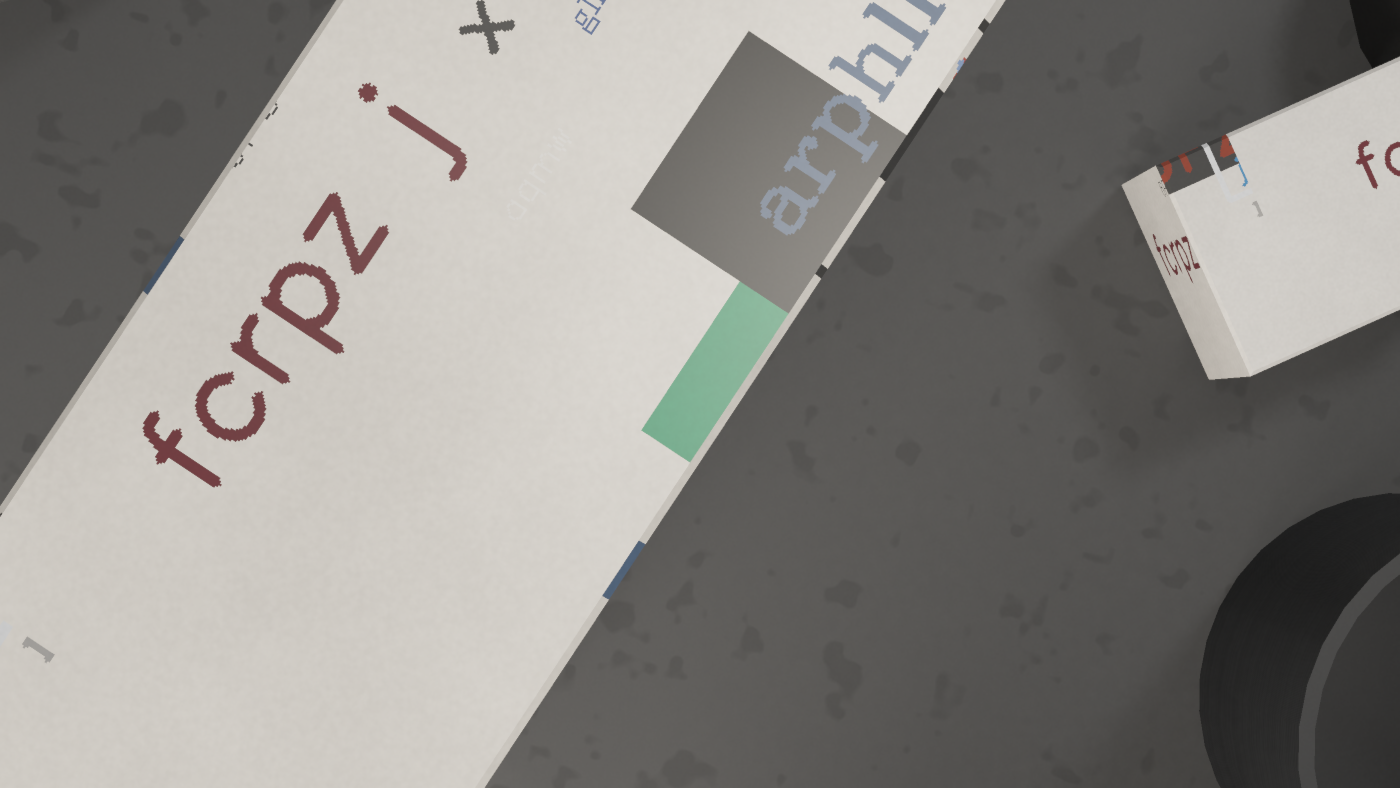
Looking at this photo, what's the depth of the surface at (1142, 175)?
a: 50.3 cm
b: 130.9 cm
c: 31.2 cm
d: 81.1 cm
a: 50.3 cm
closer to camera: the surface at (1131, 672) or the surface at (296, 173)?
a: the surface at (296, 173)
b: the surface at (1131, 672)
a: the surface at (296, 173)
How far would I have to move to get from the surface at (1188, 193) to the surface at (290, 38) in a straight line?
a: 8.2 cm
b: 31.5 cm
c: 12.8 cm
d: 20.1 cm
d: 20.1 cm
